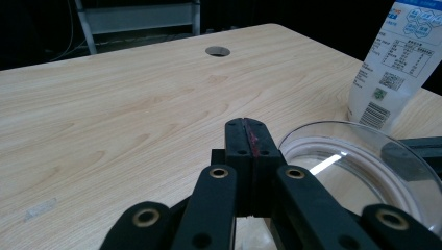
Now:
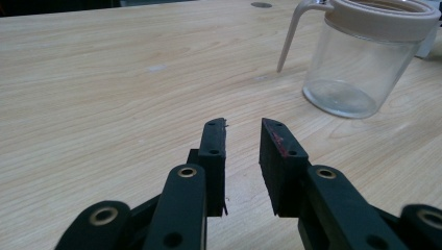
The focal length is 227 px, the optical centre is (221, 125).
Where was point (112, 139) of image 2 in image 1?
out of view
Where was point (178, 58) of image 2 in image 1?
[82, 179]
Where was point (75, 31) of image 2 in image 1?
out of view
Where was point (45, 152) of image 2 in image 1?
out of view
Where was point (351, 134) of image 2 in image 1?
out of view
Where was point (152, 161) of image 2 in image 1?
out of view
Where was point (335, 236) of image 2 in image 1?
on the gripper
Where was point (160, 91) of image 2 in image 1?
out of view
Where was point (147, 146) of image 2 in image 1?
out of view
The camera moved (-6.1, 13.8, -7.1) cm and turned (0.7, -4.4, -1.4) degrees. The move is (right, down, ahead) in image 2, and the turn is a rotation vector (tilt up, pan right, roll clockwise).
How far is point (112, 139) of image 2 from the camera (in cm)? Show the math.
In image 1: out of view, so can't triangulate
Depth ≈ 18.2 cm
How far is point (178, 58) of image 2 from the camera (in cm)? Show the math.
In image 1: (82, 179)
Lens distortion: small
Corrected for the turn = (82, 179) rotated by (-0.7, 4.4, 1.4) degrees = (103, 177)
Shift in y = 177 - 58 = 119 px
Pixels from centre = 177 - 125 = 52 px
Depth = (focal length * move down - pixels from centre * move ahead) / shift = (227 * 13.8 - 52 * (-7.1)) / 119 = (3132.6 - (-369.2)) / 119 = 3501.8 / 119 = 29.4 cm
